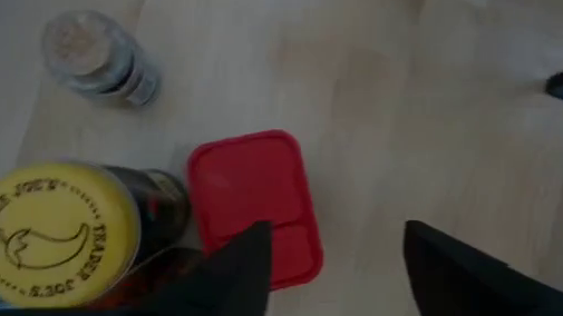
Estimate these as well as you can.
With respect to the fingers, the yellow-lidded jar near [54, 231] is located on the left.
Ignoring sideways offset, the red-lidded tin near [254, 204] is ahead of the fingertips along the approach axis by 3.8cm.
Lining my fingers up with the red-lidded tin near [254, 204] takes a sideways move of 3.1cm left.
